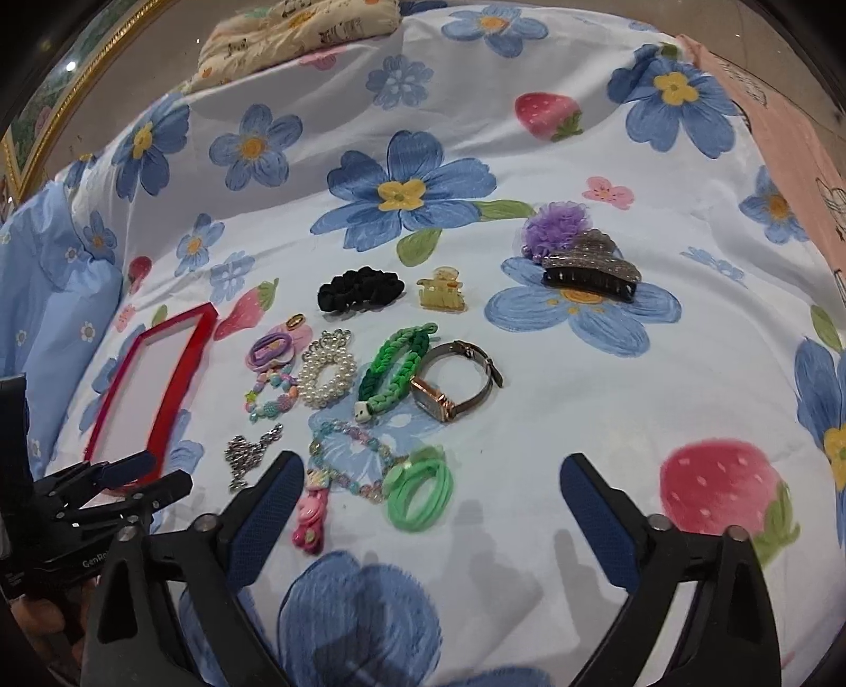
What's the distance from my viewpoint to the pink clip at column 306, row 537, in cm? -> 16.3cm
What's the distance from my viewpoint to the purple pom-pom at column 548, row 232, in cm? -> 29.6cm
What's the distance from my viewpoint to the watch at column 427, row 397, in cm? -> 21.6cm
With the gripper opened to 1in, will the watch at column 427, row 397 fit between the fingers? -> no
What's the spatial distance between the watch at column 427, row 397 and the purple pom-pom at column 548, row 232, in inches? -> 8.3in
